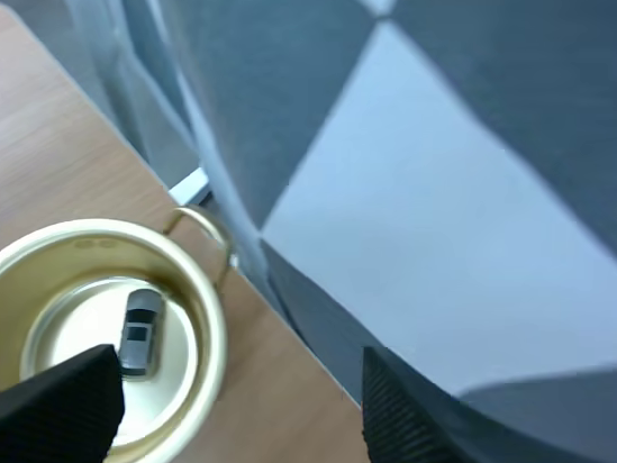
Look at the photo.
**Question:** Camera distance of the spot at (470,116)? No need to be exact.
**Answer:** about 6 inches

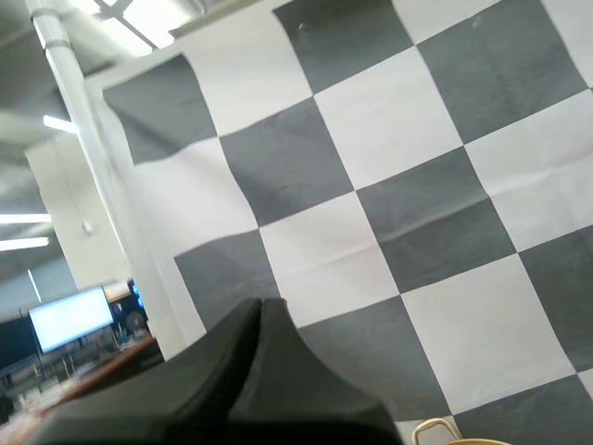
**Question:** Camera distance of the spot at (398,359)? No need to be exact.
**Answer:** about 19 inches

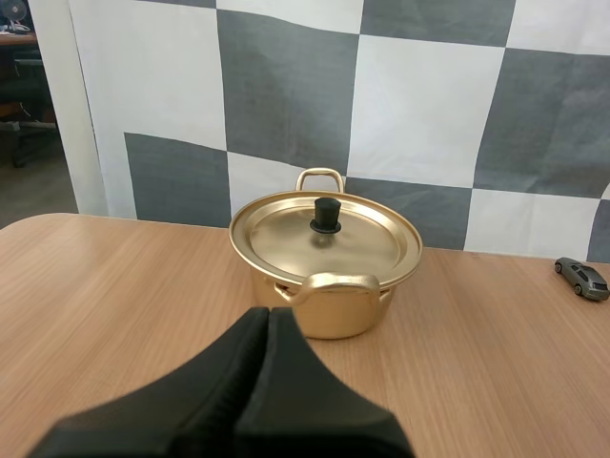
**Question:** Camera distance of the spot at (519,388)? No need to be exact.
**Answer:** about 11 inches

